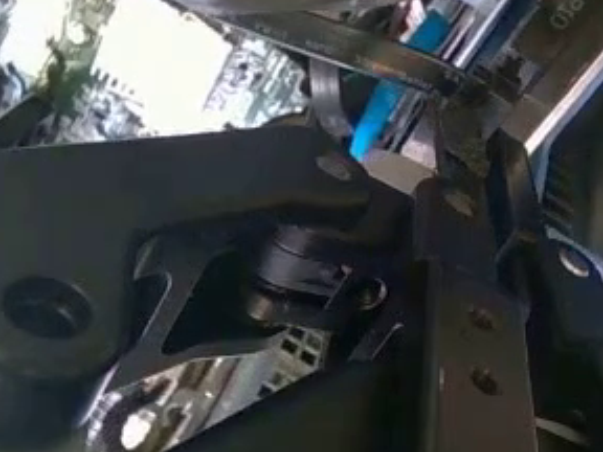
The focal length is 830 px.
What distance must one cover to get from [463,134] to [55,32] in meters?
0.25

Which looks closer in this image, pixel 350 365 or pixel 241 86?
pixel 350 365

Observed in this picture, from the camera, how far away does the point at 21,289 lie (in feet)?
0.26

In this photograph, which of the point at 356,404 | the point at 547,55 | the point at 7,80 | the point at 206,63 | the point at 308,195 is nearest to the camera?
the point at 356,404

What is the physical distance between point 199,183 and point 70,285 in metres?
0.02

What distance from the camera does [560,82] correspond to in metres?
0.15

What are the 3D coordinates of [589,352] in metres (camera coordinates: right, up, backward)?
(0.034, -0.015, -0.096)

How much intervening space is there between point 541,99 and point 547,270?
0.06 m

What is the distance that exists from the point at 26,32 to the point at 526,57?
0.858 ft

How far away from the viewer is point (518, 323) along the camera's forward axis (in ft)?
0.31

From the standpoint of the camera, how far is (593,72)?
0.15 m

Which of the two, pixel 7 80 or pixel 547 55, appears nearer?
pixel 547 55

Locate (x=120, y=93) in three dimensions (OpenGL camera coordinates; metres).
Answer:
(-0.072, 0.054, -0.347)

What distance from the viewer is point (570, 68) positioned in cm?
15.3

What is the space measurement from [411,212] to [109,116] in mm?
266

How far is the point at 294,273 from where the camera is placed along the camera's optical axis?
113mm

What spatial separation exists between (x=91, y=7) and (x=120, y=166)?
25.9 cm

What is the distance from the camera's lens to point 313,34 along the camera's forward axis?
0.459ft

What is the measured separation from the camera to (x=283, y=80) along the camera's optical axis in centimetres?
32.8

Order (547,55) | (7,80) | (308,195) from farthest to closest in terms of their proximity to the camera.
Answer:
(7,80) > (547,55) > (308,195)

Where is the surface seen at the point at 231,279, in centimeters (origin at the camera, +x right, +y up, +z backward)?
(-0.9, -0.7, -11.3)

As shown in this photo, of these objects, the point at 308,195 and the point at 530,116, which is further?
the point at 530,116

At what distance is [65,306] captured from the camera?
0.08m
